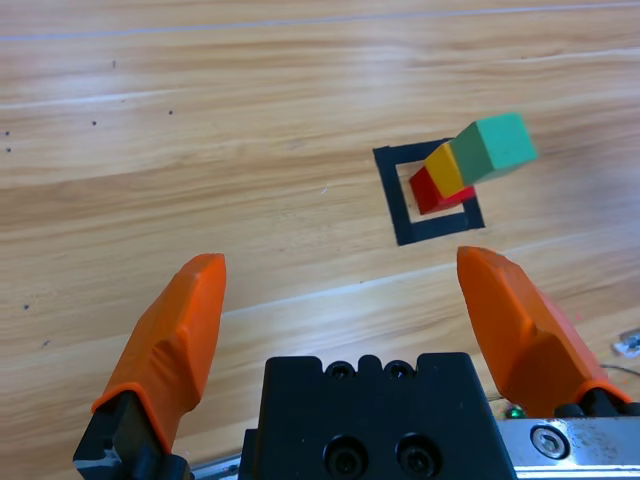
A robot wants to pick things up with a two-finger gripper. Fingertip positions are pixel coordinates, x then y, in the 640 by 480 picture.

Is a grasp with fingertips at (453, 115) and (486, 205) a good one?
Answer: Yes

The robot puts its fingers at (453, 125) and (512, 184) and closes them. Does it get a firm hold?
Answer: Yes

